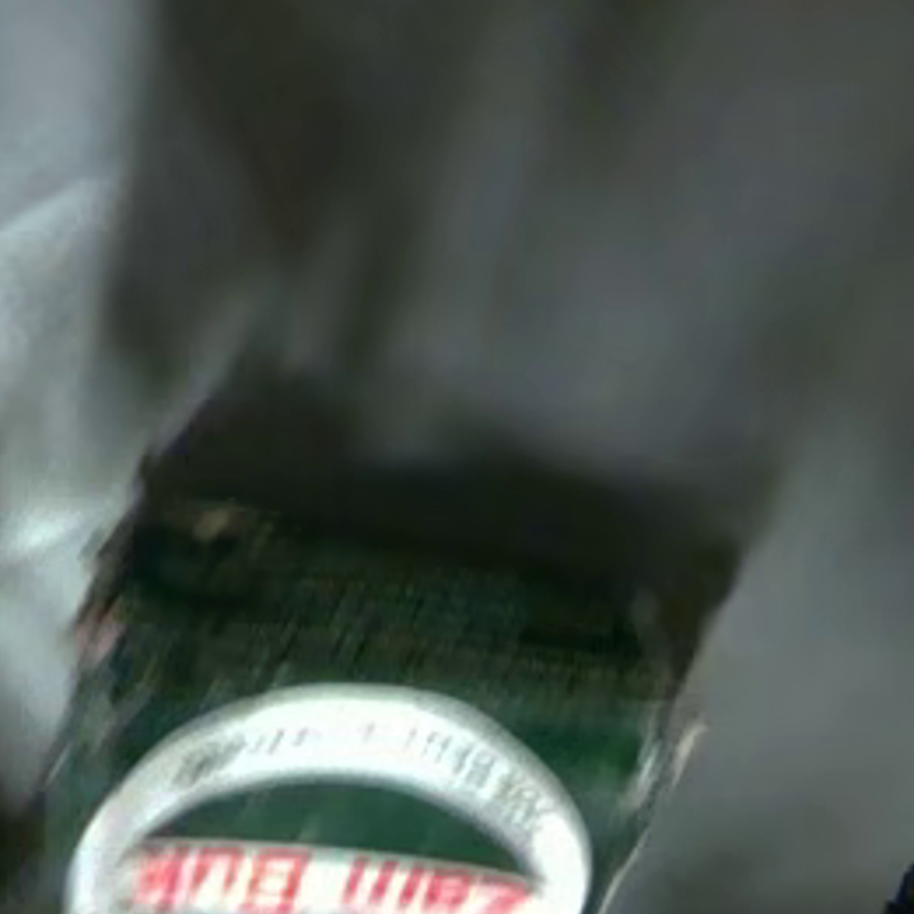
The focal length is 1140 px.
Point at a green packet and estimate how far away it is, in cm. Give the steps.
Pixel: (383, 730)
Edges: (64, 751), (622, 870)
Size in pixels = sqrt((622 - 64)^2 + (870 - 751)^2) = 571 px
Real size ≈ 5.9 cm
Depth = focal length * real size / size in pixels = 1140 * 5.9 / 571 = 11.8 cm
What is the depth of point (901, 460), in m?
0.121
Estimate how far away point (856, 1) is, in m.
0.101
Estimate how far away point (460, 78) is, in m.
0.107
